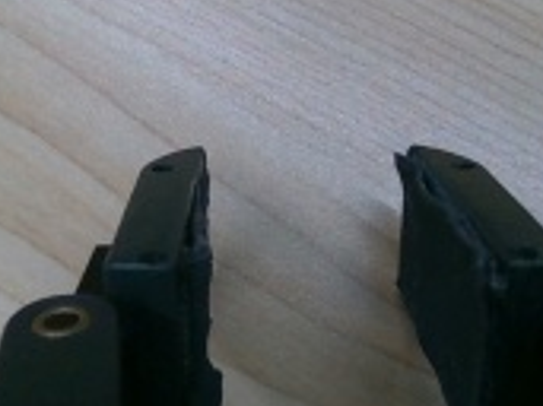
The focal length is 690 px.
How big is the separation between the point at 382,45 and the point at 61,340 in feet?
0.274

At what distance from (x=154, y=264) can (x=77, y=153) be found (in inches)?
2.23

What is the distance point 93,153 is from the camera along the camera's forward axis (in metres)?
0.119

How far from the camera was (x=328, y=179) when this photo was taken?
0.118 metres

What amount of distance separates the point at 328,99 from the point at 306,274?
0.031 metres

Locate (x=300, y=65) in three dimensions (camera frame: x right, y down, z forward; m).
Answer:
(0.005, -0.025, 0.124)

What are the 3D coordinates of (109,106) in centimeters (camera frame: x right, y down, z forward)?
(-2.9, -1.7, 12.2)

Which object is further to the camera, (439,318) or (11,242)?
(11,242)

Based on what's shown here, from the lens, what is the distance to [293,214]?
0.382ft

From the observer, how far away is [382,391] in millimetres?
109

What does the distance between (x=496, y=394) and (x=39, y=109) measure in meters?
0.088

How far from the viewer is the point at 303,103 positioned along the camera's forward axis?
0.122m

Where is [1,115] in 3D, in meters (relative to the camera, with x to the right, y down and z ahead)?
(-0.048, -0.016, 0.121)

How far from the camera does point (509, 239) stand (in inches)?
2.91

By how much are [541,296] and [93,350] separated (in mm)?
45

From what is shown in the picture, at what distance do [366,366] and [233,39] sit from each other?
0.062m

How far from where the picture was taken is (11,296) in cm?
11.2

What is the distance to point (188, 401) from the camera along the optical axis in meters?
0.075

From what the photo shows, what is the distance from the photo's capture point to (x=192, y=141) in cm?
12.0

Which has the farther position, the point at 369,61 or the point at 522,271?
the point at 369,61

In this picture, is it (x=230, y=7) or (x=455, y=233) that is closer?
(x=455, y=233)
